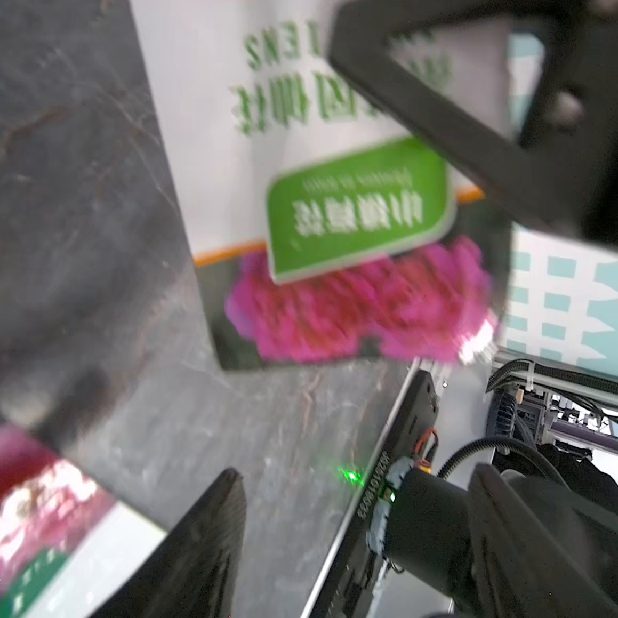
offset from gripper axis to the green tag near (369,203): right 0.005 metres, up 0.062 metres
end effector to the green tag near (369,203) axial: 0.043 metres
